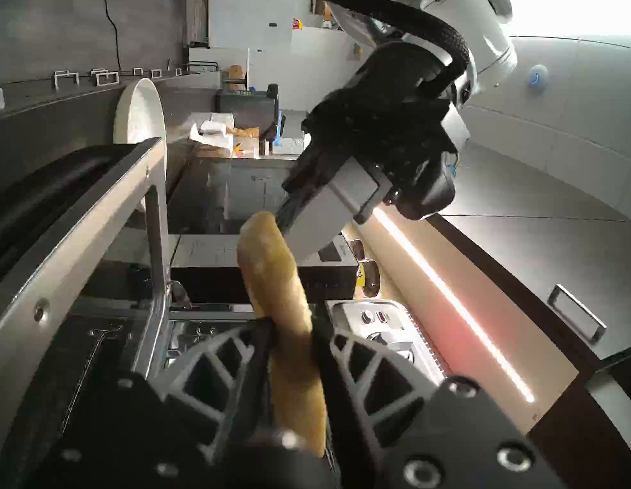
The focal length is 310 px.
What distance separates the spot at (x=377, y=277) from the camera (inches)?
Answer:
30.8 in.
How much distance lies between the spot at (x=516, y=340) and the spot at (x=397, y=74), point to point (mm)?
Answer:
Somewhere around 551 mm.
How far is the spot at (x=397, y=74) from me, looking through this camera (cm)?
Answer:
Somewhere near 18.0 cm.
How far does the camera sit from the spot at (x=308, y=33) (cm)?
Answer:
Around 463.1 cm.
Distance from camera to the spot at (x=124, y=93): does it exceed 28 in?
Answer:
no
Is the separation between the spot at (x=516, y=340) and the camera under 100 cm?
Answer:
yes
